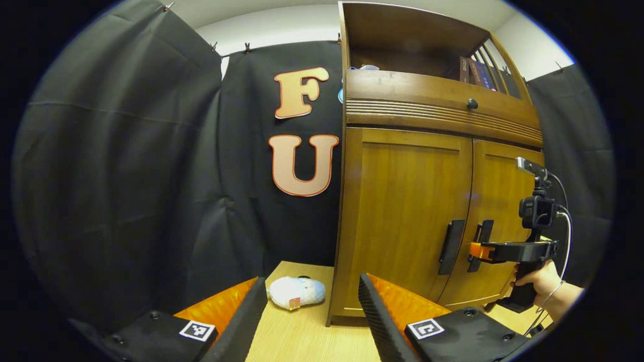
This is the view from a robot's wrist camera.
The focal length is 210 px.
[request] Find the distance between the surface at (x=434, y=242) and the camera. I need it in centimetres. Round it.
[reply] 21
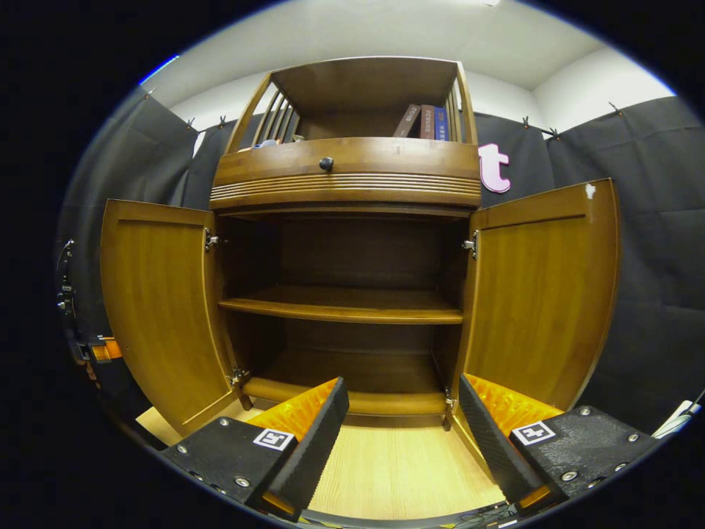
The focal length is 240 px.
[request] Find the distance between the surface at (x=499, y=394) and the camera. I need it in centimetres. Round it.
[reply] 9
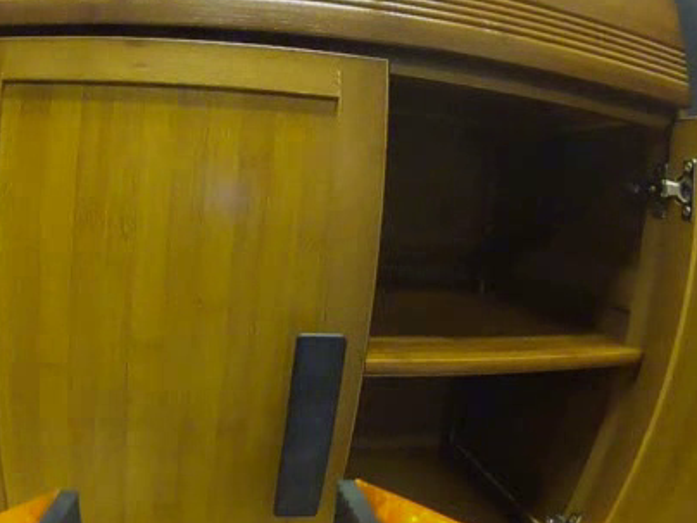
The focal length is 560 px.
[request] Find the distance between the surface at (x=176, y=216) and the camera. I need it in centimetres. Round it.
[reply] 18
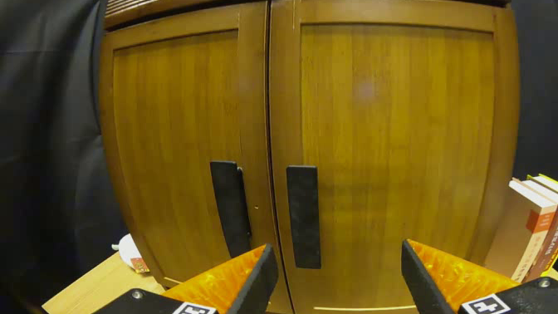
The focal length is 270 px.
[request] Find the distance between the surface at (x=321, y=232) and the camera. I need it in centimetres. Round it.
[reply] 32
